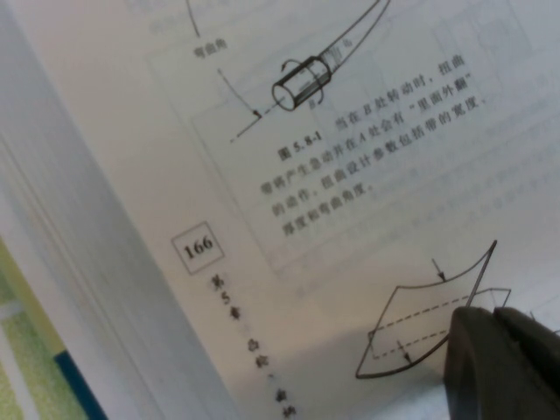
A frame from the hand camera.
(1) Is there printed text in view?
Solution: Yes, there is.
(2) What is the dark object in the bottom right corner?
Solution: It looks like the dark fingers of the gripper.
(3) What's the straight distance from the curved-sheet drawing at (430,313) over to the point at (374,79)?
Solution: approx. 5.6 centimeters
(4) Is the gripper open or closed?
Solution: It looks closed.
